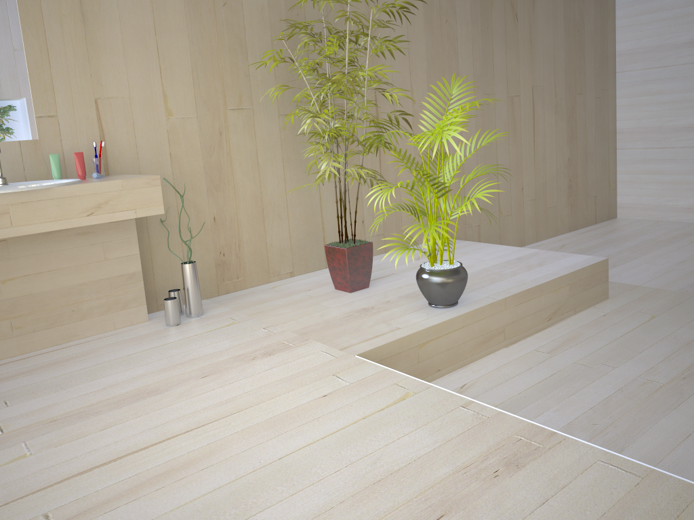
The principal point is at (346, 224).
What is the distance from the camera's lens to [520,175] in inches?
211

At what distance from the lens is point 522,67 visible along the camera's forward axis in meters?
5.27

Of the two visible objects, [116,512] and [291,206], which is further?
[291,206]

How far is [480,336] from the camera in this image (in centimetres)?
298

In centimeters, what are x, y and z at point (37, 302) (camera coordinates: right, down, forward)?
(-145, 37, 281)

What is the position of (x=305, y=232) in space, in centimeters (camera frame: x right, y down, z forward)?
(-27, 6, 392)

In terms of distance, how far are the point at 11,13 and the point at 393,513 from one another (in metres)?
2.71

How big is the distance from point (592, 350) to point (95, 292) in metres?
2.48

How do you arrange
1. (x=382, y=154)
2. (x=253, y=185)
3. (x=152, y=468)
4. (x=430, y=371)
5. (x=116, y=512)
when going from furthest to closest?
(x=382, y=154) → (x=253, y=185) → (x=430, y=371) → (x=152, y=468) → (x=116, y=512)

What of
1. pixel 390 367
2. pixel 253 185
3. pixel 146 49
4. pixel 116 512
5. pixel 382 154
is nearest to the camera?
pixel 116 512

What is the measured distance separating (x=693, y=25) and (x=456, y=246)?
11.3ft

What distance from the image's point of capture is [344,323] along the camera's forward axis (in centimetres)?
287

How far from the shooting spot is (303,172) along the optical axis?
3.87 metres

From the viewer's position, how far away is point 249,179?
11.9 feet

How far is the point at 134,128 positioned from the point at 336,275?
1.36 m

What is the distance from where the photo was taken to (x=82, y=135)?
9.86 ft

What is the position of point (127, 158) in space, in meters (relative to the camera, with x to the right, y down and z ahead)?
(-1.16, -0.35, 3.15)

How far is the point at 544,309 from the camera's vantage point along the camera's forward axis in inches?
131

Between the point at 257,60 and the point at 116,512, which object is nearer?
the point at 116,512

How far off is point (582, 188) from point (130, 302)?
15.2ft

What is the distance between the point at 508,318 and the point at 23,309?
236 centimetres

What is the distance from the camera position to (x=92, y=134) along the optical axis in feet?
9.96

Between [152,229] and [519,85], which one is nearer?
[152,229]
